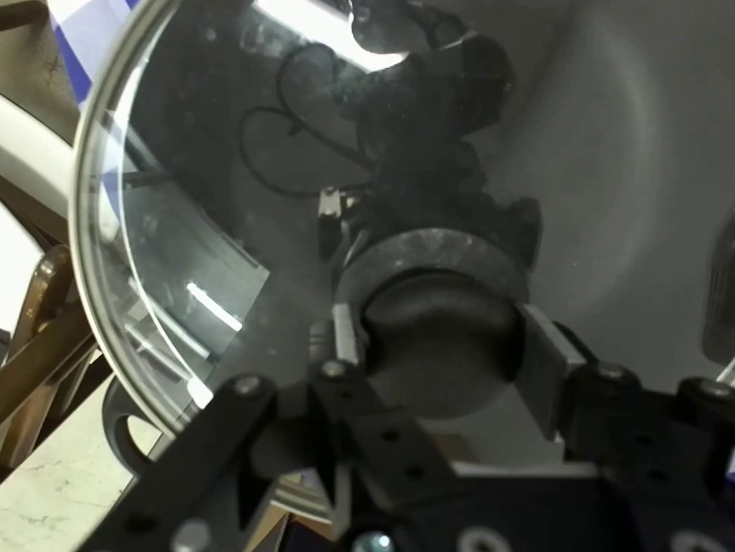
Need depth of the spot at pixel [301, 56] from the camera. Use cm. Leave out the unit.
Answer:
17.6
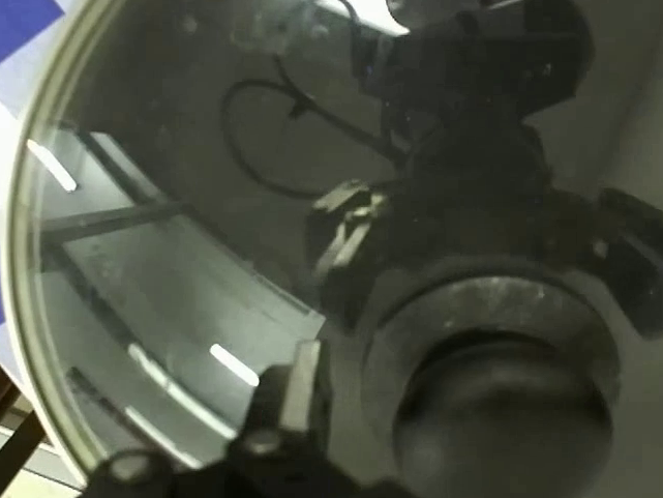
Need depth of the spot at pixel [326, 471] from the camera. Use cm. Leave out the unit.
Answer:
11.0
